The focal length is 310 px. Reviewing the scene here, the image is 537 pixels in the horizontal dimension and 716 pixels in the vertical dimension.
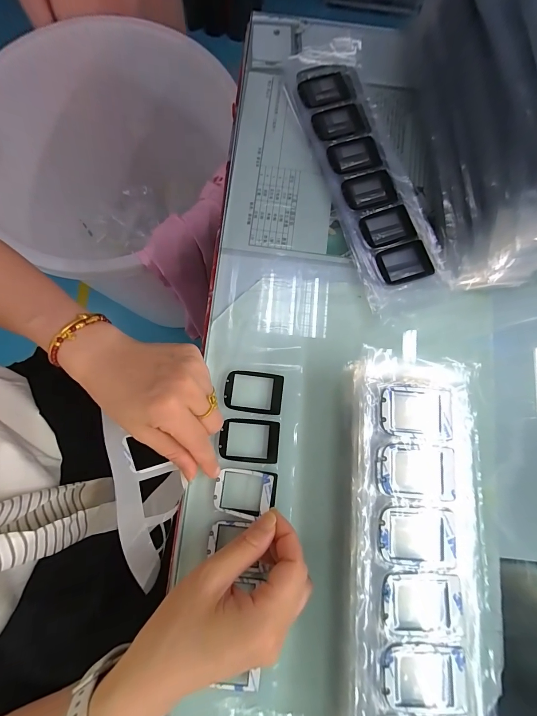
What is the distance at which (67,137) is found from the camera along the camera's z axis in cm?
79.0

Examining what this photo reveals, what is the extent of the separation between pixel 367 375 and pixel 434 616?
162mm

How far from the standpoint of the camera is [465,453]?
0.222 m

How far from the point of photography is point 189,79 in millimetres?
658

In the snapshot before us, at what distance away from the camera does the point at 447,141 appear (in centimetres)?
30.8

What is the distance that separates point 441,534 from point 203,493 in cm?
17.9

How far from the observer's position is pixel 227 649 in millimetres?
173

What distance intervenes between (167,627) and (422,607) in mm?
161

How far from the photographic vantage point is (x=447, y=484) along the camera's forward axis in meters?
0.218

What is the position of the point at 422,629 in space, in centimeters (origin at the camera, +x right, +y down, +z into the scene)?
(9.9, 17.4, 20.0)

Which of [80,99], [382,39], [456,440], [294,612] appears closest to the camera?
[294,612]

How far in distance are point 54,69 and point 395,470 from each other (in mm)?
991

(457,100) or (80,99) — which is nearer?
(457,100)

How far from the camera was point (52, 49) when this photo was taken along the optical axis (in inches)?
24.78

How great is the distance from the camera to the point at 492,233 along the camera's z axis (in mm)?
260

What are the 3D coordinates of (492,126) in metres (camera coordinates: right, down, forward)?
(0.189, -0.195, 0.262)

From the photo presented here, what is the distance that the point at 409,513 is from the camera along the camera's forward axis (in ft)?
0.698

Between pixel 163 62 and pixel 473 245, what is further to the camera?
pixel 163 62

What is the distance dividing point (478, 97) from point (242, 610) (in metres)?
0.438

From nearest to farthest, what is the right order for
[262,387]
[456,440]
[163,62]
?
[456,440] → [262,387] → [163,62]

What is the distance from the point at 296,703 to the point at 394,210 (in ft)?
1.428

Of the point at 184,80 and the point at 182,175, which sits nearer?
the point at 184,80

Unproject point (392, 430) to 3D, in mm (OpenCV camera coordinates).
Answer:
(89, 52, 222)
